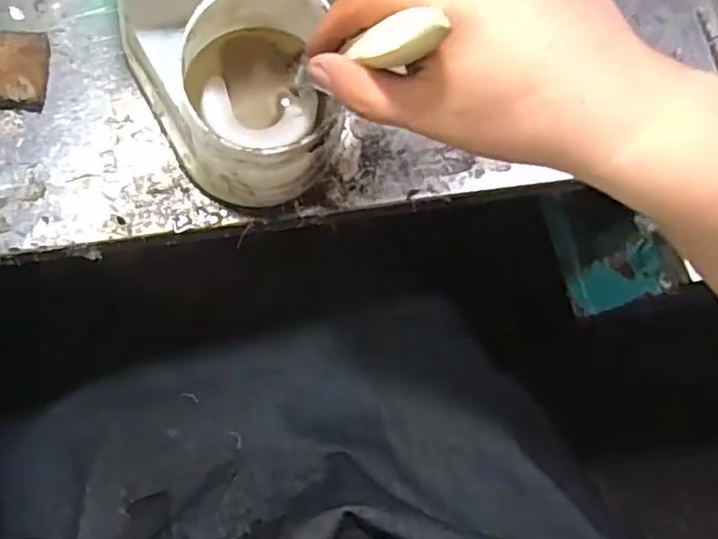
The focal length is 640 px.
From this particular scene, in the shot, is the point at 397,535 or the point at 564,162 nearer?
the point at 564,162

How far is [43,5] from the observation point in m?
0.383

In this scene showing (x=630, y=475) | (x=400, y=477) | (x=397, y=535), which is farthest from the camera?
(x=630, y=475)

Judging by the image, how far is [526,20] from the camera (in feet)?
0.797

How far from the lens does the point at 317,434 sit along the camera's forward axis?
53.2 centimetres

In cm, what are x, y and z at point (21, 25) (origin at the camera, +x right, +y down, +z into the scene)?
(-21.9, -15.9, 37.5)

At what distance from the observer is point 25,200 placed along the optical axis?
349mm

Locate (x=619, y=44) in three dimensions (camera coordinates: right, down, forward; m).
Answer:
(0.089, -0.081, 0.258)

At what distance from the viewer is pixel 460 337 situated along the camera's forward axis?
55.4 cm

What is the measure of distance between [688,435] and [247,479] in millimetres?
892

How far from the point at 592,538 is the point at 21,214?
1.420 feet

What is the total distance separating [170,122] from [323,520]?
0.279m

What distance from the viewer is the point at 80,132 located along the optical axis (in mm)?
368

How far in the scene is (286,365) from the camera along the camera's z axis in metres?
0.552

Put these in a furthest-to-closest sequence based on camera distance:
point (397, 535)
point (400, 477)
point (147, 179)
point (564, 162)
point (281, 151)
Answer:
point (400, 477)
point (397, 535)
point (147, 179)
point (281, 151)
point (564, 162)

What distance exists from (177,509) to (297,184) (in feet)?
0.972

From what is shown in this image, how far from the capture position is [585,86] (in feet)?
0.820

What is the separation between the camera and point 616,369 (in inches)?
46.52

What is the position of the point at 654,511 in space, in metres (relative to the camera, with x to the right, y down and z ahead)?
(0.452, 0.390, 1.176)

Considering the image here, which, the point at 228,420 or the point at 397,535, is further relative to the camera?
the point at 228,420

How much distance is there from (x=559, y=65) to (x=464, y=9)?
39mm

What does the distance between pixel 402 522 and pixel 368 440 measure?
3.48 inches

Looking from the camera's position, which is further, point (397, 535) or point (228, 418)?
point (228, 418)
